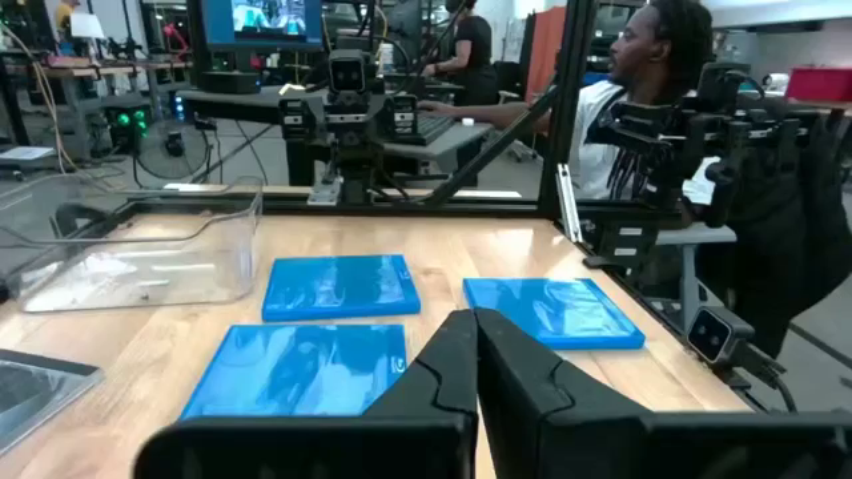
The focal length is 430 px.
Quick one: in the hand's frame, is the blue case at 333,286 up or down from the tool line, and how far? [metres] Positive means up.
-0.167
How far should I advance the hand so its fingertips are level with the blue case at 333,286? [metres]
0.367
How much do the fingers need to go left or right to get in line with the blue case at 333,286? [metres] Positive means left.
0.126
